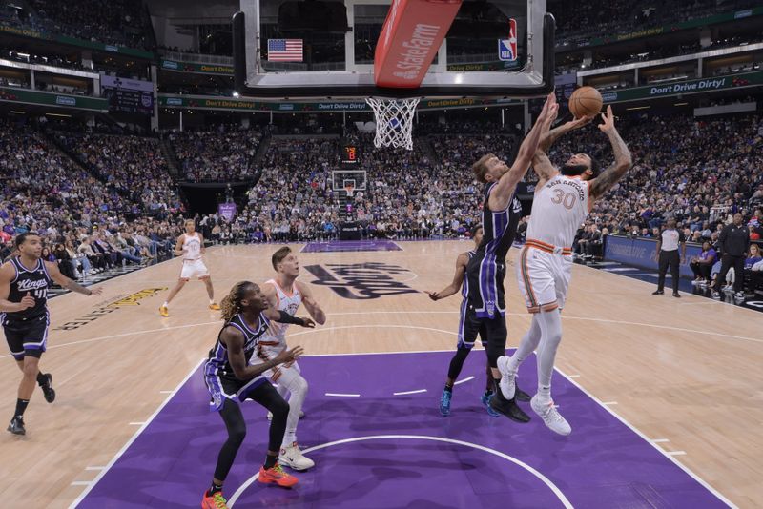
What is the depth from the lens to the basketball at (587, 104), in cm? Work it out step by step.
Edge pixels: (568, 102), (603, 102)
Physical span parallel to the image plane ≈ 27.1 cm
Span in pixels = 603 - 568 = 35 px
Focal length ≈ 550 px
Depth = focal length × physical span / span in pixels = 550 × 27.1 / 35 = 425.9 cm
